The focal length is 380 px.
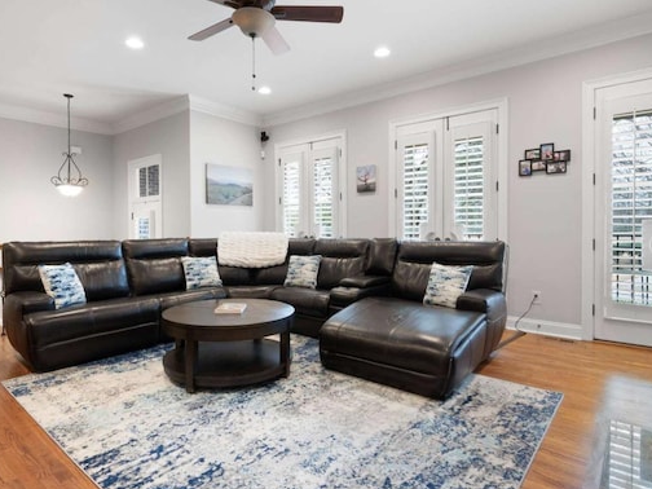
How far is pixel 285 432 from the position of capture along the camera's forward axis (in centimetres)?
207

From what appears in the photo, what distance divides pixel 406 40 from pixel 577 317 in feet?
10.6

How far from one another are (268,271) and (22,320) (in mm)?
2465

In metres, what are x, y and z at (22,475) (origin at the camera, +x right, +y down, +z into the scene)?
(-1.36, 1.03, 1.63)

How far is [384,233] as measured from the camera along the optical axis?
5.15 metres

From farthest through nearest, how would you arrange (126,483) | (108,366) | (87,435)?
1. (108,366)
2. (87,435)
3. (126,483)

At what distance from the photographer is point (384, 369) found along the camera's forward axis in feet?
8.72

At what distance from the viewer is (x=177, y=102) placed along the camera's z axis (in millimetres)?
5391

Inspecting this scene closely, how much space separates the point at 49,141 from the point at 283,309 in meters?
5.56

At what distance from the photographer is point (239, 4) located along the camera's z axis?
94.7 inches

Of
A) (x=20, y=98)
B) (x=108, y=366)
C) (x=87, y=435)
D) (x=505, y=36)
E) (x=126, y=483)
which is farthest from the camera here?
(x=20, y=98)

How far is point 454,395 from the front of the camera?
2.60m

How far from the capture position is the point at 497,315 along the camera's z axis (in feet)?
10.5

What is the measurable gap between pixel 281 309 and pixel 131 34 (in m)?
2.99

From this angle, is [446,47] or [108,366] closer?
[108,366]

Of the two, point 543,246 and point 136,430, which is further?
point 543,246

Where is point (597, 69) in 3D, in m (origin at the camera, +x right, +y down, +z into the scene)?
(2.57, -1.68, 3.84)

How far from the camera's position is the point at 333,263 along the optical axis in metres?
4.35

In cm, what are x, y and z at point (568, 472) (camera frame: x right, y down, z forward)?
(109, 103, 186)

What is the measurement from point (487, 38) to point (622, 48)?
1178 millimetres

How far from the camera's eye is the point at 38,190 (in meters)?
5.76

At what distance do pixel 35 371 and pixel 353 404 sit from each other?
241 centimetres

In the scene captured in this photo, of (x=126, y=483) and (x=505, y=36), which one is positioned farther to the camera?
(x=505, y=36)
